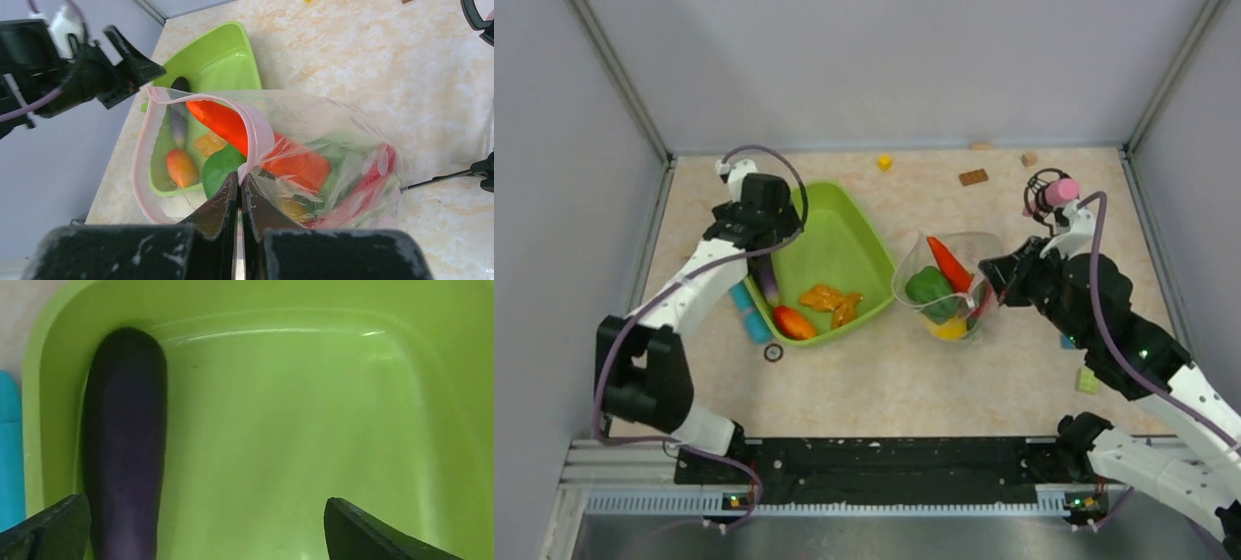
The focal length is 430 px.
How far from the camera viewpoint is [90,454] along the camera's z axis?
9.31 inches

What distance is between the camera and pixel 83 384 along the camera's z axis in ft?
0.804

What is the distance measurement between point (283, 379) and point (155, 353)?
3.67 inches

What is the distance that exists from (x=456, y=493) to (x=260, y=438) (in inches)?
5.50

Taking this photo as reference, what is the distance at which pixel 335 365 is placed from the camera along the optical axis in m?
0.311

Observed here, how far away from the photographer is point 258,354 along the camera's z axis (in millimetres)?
301

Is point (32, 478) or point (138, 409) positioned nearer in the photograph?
point (32, 478)

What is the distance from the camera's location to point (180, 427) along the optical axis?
28.6 centimetres

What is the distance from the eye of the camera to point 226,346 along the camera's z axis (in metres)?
0.296

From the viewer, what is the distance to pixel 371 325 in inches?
12.24

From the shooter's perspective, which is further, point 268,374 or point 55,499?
point 268,374

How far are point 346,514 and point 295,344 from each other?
19.5cm

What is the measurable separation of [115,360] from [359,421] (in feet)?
0.567

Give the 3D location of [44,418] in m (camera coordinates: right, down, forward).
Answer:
(-0.101, -0.001, 0.202)

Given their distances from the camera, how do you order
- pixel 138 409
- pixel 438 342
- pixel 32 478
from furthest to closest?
pixel 438 342 > pixel 138 409 > pixel 32 478

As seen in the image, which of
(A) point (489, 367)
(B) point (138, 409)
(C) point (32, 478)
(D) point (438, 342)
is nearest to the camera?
(C) point (32, 478)

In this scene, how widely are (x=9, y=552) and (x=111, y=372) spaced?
16.8cm

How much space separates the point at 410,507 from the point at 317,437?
0.084 metres

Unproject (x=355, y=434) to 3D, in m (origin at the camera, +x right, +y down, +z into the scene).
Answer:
(0.076, 0.011, 0.308)

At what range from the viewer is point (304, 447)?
30.1cm

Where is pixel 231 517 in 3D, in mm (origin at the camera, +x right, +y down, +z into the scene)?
(-11, 66, 286)

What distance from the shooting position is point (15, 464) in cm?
23.6

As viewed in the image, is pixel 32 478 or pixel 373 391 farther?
pixel 373 391
